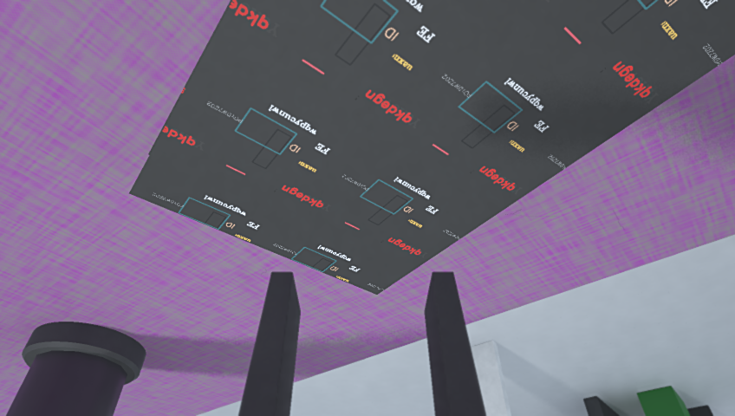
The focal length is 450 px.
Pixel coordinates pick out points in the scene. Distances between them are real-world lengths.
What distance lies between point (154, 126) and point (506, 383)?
2525mm

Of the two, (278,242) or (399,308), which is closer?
(278,242)

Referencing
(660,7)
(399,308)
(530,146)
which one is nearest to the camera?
(660,7)

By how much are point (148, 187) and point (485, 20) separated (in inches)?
6.26

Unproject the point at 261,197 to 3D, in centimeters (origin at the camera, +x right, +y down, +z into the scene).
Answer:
(-5.0, -0.5, 20.9)

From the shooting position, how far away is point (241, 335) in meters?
0.376

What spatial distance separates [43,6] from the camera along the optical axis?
17.2 cm

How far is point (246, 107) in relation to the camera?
0.172 meters

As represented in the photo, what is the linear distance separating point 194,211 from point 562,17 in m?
0.176

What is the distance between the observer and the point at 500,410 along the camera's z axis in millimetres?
1814

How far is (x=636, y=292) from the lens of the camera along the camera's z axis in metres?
1.708

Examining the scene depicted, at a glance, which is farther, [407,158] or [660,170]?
[660,170]

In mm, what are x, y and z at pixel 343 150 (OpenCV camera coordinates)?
(-10, -24, 188)

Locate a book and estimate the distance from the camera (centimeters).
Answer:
(409,116), 17.5 centimeters

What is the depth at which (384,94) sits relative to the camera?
0.168 m

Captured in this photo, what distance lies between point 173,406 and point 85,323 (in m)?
0.198

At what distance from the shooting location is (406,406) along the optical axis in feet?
8.675

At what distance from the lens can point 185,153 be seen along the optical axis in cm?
19.0
